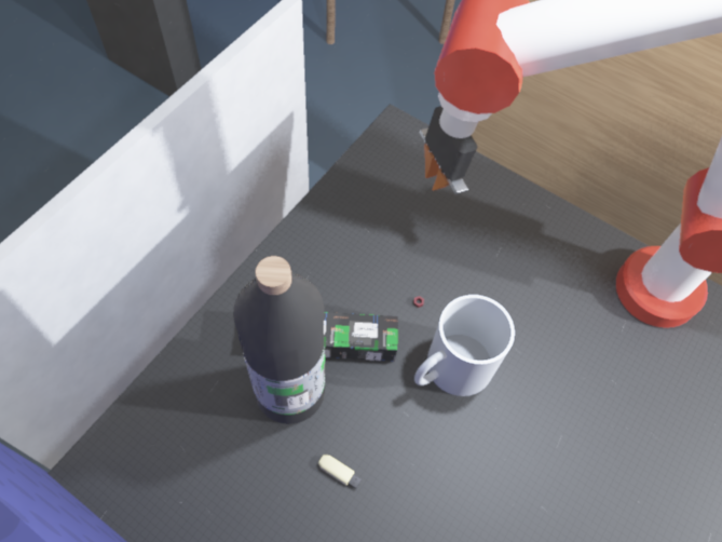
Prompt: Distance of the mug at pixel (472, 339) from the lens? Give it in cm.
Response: 89.5 centimetres

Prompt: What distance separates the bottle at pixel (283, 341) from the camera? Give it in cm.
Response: 62.3 centimetres

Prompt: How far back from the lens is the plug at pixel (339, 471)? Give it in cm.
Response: 79.7 centimetres

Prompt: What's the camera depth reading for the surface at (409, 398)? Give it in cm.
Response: 85.5 centimetres

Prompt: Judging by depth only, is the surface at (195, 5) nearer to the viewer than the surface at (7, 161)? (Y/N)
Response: N

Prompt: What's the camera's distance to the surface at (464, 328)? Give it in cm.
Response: 88.0 centimetres

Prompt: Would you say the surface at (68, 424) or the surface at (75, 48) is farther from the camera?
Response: the surface at (75, 48)

